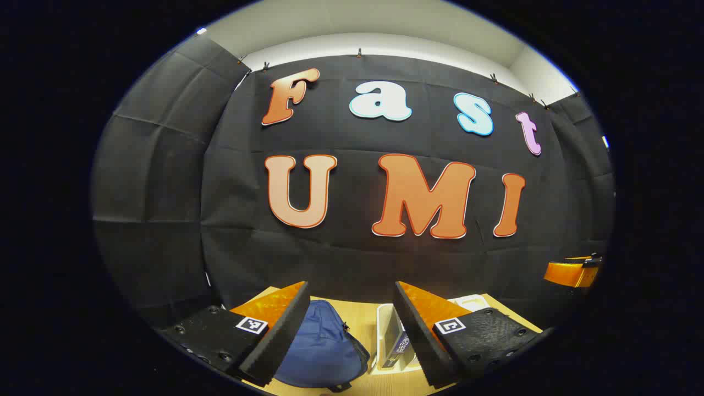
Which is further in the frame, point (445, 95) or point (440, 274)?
point (440, 274)

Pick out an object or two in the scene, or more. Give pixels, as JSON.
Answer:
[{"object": "soft blue fabric schoolbag", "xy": [319, 346]}]

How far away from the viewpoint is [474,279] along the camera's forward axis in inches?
23.82

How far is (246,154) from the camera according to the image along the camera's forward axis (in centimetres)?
65.9

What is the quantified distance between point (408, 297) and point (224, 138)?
2.925 feet

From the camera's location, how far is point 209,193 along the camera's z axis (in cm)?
59.1

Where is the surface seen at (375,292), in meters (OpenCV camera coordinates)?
(0.108, 0.463, 0.683)

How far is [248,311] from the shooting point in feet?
0.242

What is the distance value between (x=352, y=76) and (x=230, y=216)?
88.1cm

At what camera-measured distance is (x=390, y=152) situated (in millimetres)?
595

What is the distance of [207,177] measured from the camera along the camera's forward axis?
581mm

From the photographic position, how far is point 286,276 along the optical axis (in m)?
0.716

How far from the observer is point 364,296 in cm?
69.1

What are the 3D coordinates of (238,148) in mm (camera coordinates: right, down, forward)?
(-509, -272, 639)

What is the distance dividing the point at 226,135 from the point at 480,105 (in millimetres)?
1118

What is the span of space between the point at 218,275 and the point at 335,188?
764 mm
